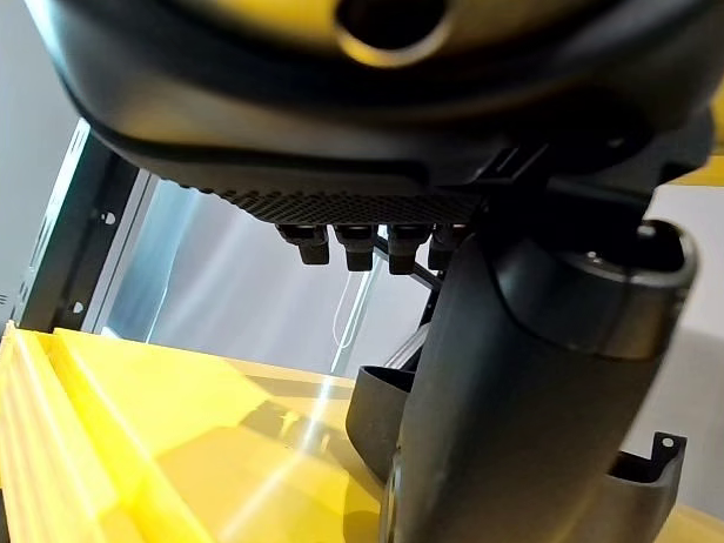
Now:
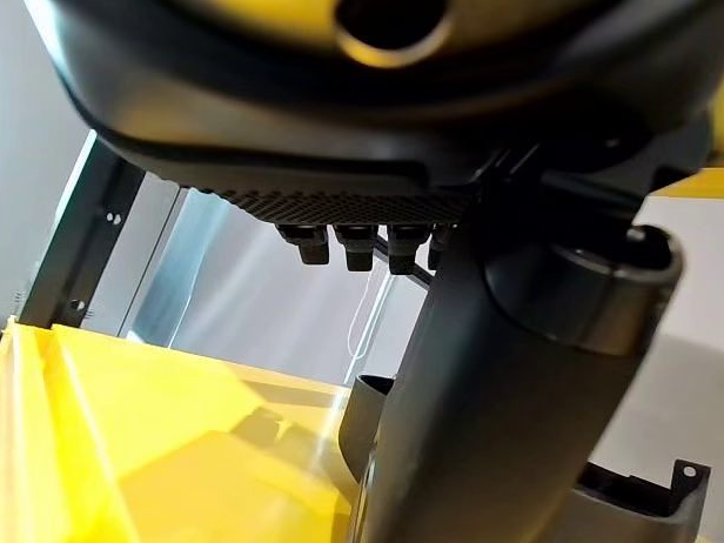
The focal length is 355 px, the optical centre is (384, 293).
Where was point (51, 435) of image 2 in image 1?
[88, 433]
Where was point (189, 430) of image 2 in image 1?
[209, 423]
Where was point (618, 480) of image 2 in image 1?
hidden
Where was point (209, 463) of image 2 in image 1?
[235, 452]
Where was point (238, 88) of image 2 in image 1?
on the gripper
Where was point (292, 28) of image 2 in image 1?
on the gripper
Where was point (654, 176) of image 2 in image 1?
on the gripper
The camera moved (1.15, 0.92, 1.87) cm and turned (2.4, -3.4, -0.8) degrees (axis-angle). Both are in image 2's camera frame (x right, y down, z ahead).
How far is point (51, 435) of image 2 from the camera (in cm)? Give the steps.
Match in image 1: (88, 433)
Lens distortion: small
With the camera's turn undone = (88, 433) rotated by (-2.4, 3.4, 0.8) degrees = (116, 440)
Parallax in x = 116 − 51 = 65 px
Pixels from centre = 116 − 384 = -268 px
Depth = (focal length × move right − pixels from centre × move ahead) / parallax = (355 × 1.15 − (-268) × 1.87) / 65 = (408.25 − (-501.16)) / 65 = 909.41 / 65 = 14.0 cm
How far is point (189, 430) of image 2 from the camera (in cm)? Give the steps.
Match in image 1: (209, 423)
Lens distortion: small
With the camera's turn undone = (209, 423) rotated by (-2.4, 3.4, 0.8) degrees = (230, 434)
Parallax in x = 230 − 189 = 41 px
Pixels from centre = 230 − 384 = -154 px
Depth = (focal length × move right − pixels from centre × move ahead) / parallax = (355 × 1.15 − (-154) × 1.87) / 41 = (408.25 − (-287.98)) / 41 = 696.23 / 41 = 17.0 cm
